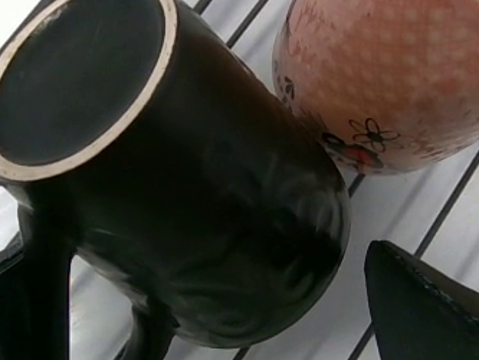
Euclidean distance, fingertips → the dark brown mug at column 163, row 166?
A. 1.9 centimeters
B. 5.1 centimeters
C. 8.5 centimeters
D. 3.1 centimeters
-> B. 5.1 centimeters
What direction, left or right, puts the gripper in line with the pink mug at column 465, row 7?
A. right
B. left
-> A. right
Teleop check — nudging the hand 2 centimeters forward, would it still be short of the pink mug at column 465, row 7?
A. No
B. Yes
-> A. No
